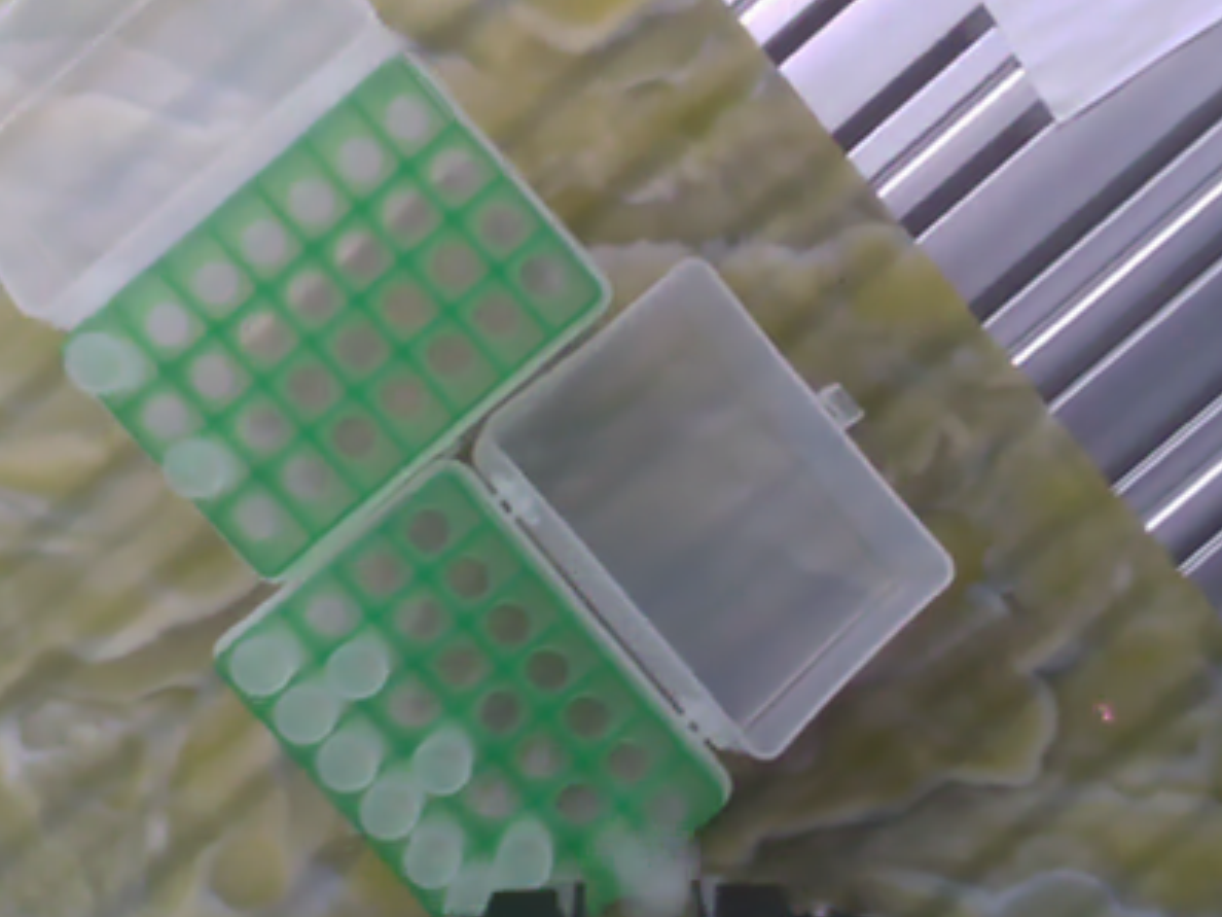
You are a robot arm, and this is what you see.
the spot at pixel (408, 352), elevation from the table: 14 cm
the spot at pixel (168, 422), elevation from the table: 14 cm
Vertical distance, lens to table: 52 cm
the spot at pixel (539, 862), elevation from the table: 14 cm
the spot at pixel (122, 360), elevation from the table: 14 cm
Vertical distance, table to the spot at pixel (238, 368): 14 cm
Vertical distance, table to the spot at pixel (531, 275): 14 cm
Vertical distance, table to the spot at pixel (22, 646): 0 cm
